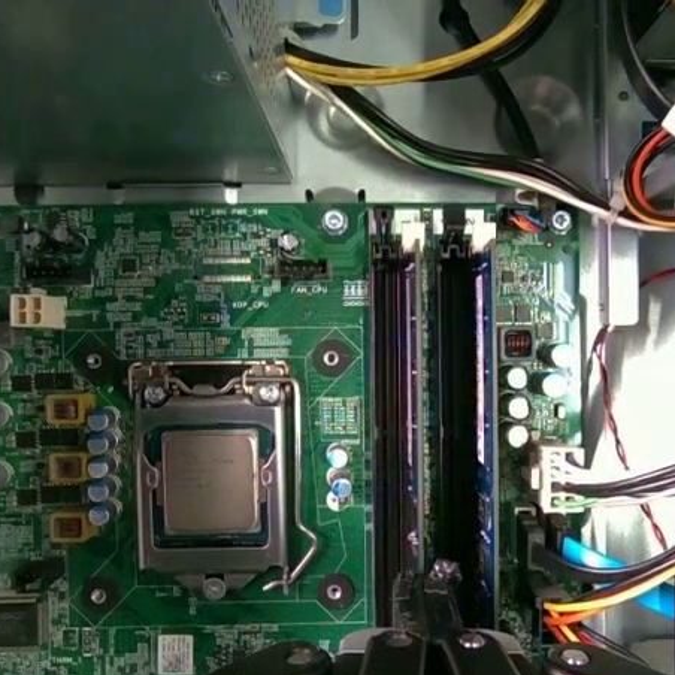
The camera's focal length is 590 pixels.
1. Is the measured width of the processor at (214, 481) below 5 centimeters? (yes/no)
yes
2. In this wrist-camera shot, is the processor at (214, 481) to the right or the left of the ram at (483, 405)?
left
